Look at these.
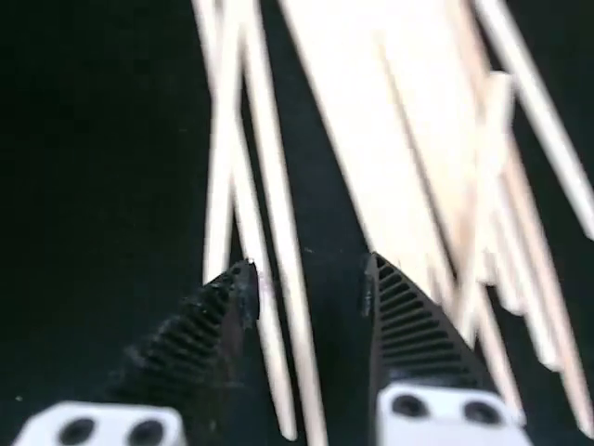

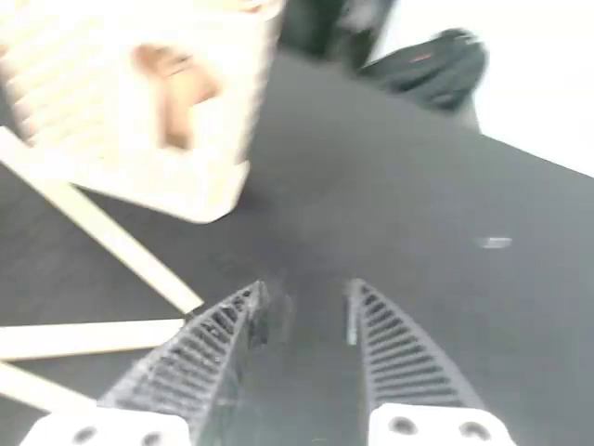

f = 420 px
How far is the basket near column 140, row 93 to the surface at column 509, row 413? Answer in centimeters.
~30.2 cm
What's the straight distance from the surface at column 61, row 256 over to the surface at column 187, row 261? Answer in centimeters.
It comes to 7.3 cm.
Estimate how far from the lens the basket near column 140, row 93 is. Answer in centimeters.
Somewhere near 23.4 cm.
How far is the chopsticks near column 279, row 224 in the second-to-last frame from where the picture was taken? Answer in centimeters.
Somewhere near 13.8 cm.
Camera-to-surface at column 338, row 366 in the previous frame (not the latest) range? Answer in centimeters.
It's about 15.0 cm away.
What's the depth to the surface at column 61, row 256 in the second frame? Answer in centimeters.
Roughly 25.1 cm from the viewpoint.
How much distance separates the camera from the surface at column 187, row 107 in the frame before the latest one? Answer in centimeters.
It's about 12.7 cm away.
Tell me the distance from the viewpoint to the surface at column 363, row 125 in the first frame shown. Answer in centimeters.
Looks like 13.5 cm.
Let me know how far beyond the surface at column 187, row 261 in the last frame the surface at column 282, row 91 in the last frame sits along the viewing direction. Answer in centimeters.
The surface at column 282, row 91 in the last frame is 12.1 cm farther back.
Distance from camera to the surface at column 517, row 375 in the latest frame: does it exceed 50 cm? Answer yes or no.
no
